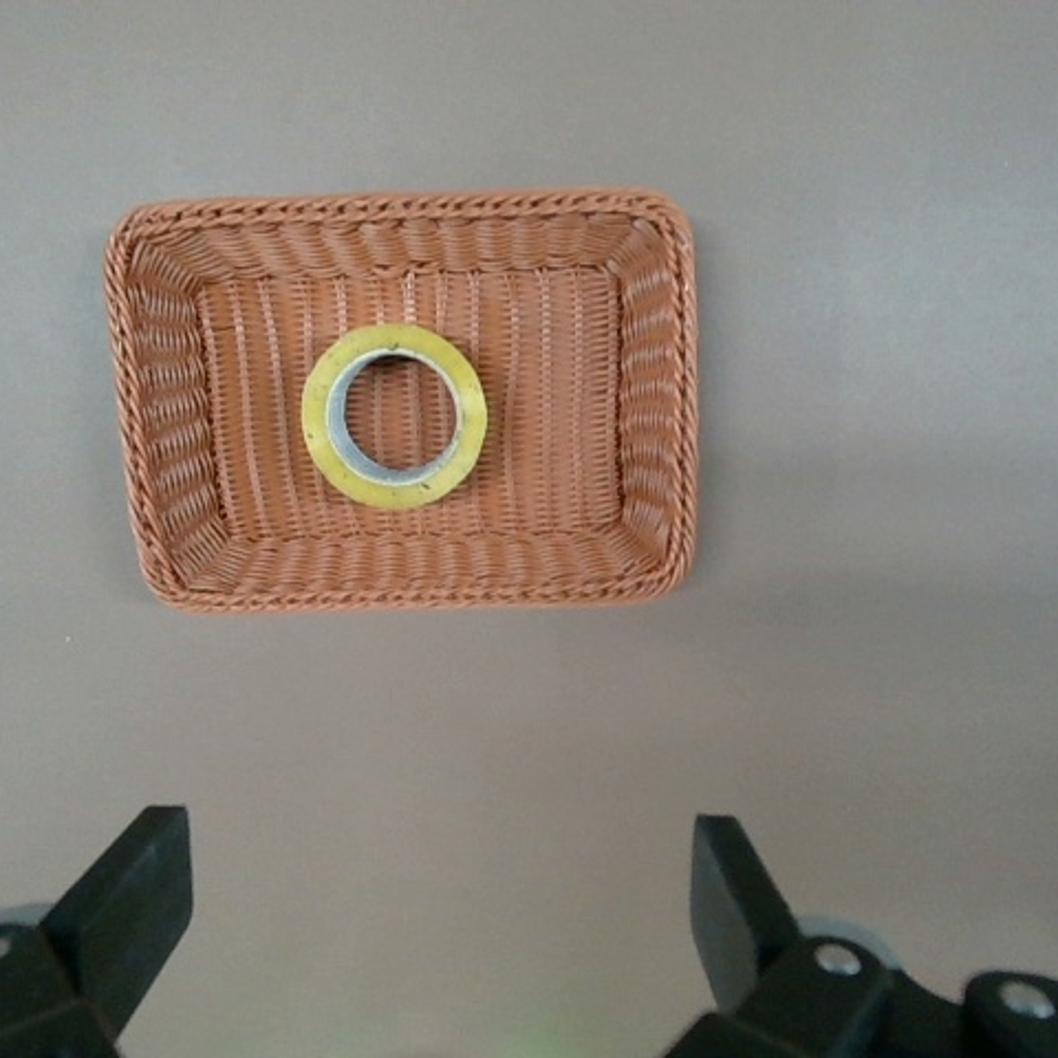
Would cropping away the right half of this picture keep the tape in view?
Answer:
yes
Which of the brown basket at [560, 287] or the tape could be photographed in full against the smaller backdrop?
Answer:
the tape
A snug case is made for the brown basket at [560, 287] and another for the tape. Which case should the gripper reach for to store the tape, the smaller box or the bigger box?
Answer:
the smaller box
